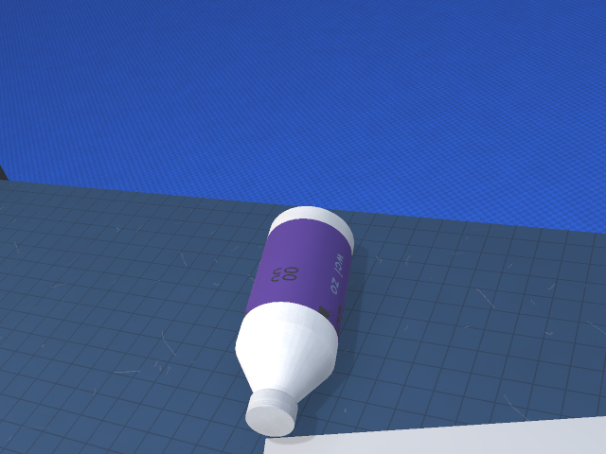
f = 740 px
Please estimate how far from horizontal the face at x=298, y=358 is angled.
52 deg
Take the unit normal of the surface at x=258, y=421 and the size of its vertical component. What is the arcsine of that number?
0 deg
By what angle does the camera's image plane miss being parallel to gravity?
37 deg
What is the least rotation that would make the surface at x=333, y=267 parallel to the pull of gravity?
32 deg
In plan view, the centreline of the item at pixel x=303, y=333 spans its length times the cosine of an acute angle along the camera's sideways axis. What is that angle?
81 deg
